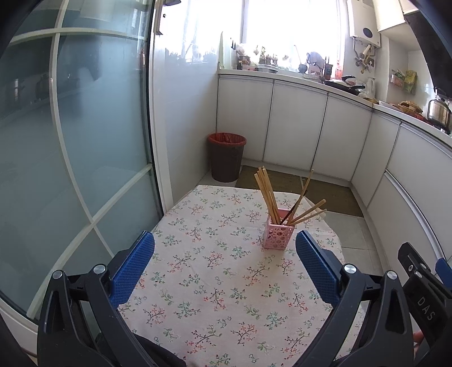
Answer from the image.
The red waste bin at (225, 145) narrower than 6.4 inches? Answer yes or no.
No.
The spot occupied by the red waste bin at (225, 145) is where the pink holder at (276, 236) needs to end up; what move in the camera's left/right, up/down and forward/back directions gets it there? [inches]
left: 5.7, up: 15.2, forward: 24.9
relative to the camera, is the floral cloth at (215, 298) farther or closer than the red waste bin at (225, 145)?
closer
The floral cloth at (215, 298) doesn't move. Which direction in the frame, up or down, does the red waste bin at (225, 145) have to travel to reach it?
down
